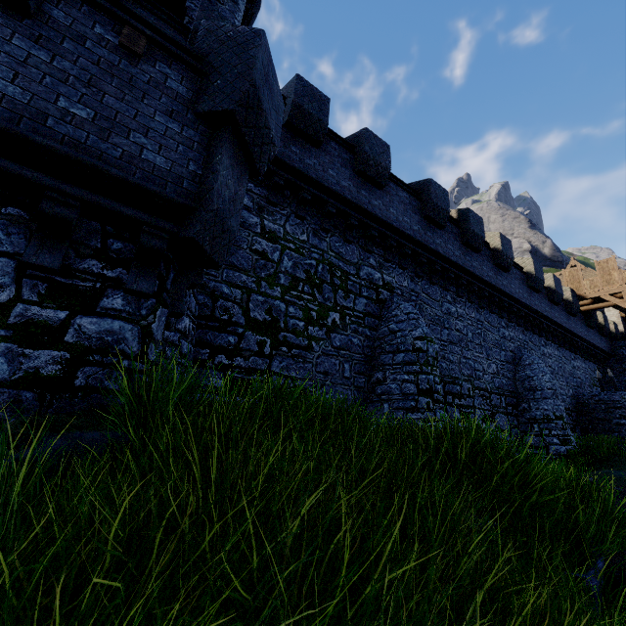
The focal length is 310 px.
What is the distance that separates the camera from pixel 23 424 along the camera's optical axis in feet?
9.04

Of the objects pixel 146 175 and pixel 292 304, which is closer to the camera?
pixel 146 175

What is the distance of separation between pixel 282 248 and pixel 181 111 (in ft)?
16.0

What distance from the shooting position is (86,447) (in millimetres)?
2812

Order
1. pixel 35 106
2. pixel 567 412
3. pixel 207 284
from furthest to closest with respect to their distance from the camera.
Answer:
1. pixel 567 412
2. pixel 207 284
3. pixel 35 106

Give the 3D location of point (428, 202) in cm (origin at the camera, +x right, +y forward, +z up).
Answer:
(488, 1319, 464)

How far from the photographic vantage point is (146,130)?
4.22 meters

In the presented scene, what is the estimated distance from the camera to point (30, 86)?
11.6ft

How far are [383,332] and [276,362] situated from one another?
412 cm

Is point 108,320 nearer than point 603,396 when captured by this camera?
Yes

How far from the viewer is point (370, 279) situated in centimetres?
1123

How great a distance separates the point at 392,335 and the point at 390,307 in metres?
1.28

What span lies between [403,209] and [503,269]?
8090 millimetres

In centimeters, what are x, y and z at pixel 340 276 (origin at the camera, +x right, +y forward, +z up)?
(93, 1040, 122)

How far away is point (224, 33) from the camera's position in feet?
17.1

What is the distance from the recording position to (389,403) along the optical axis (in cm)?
937

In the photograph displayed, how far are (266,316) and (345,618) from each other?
725cm

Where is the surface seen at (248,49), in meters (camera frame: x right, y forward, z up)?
(-1.02, 4.97, 4.18)

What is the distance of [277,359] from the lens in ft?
27.3

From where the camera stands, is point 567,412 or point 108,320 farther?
point 567,412

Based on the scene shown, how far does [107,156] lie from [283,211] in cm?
605

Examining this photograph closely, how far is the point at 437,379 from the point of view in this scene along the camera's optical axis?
9828mm

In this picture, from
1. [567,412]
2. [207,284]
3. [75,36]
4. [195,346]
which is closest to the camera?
[75,36]
